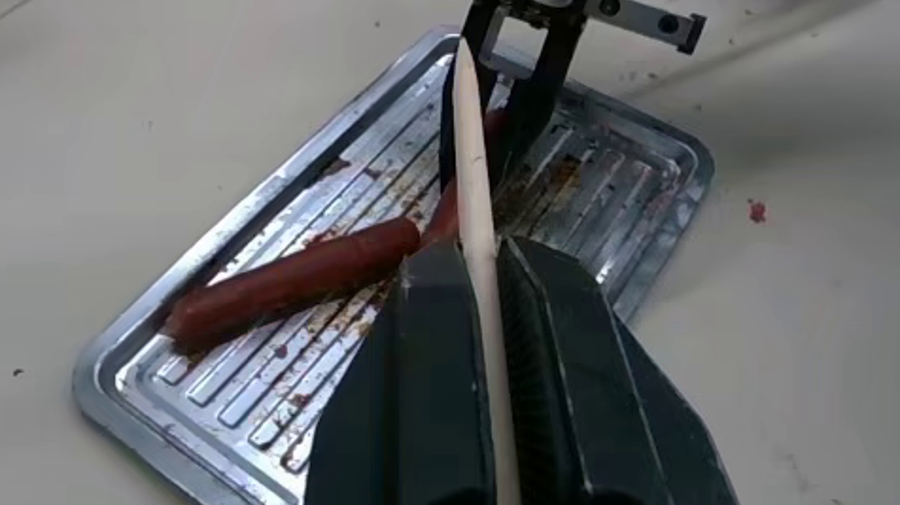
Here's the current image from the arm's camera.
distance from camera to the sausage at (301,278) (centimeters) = 24.0
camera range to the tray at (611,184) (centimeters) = 28.2
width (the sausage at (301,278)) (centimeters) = 1.7
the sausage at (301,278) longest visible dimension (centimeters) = 8.7
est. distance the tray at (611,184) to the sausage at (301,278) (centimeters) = 12.2
